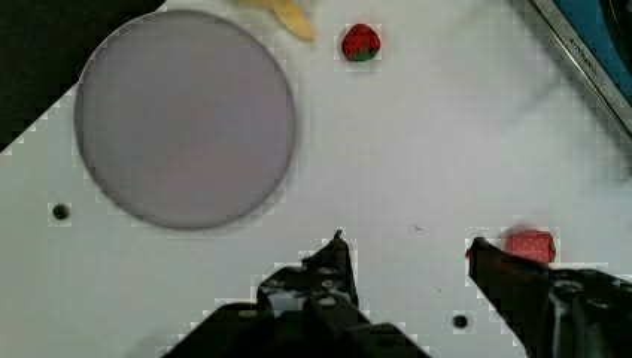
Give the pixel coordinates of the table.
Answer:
[386, 163]

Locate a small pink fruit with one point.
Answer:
(531,245)

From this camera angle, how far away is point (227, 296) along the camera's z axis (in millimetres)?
534

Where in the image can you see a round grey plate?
[185, 115]

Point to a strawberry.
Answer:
[361,42]
